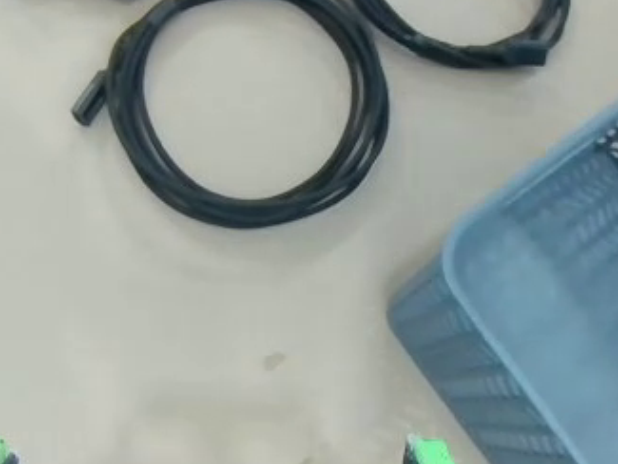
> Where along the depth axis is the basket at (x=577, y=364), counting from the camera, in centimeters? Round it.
40 centimeters
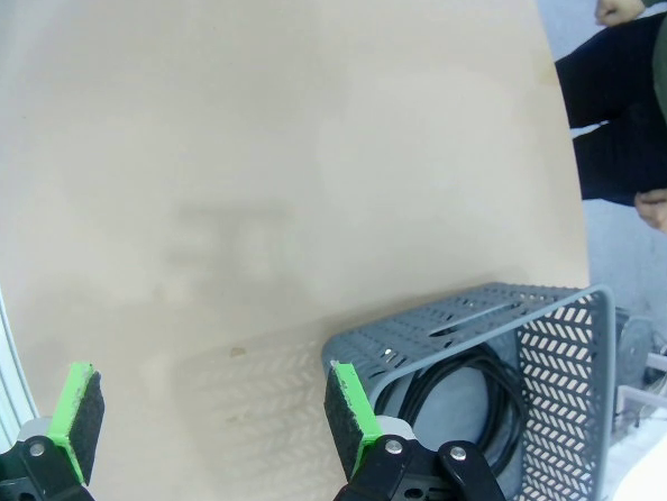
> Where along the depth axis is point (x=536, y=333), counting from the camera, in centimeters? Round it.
36 centimeters
